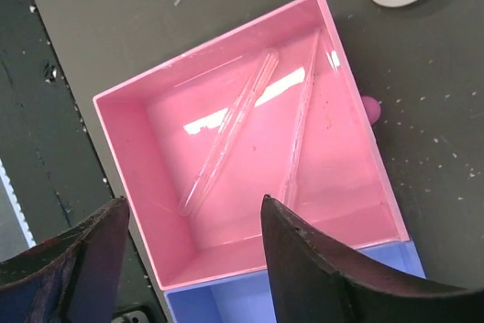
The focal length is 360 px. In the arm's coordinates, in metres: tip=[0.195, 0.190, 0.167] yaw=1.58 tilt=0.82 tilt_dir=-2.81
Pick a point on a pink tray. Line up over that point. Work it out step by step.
Pink tray: pixel (161, 117)
Spot straight below the gripper: (257, 164)
Error right in the image ≈ -0.086 m
Error up in the image ≈ 0.038 m
Image right, in the arm's axes = (cos(yaw), sin(yaw)) = (cos(1.58), sin(1.58)) = (-0.009, 1.000)
Image up, in the arm's axes = (-sin(yaw), cos(yaw)) = (-1.000, -0.009)
Move = error right * image right + error up * image up = -0.086 * (-0.009, 1.000) + 0.038 * (-1.000, -0.009) = (-0.037, -0.086) m
Goal = tip + move = (0.195, 0.190) + (-0.037, -0.086) = (0.158, 0.104) m
Length of the move = sqrt((-0.037)^2 + (-0.086)^2) = 0.094 m
Lined up before the move (within 0.02 m)? 0.094 >= 0.02, so no
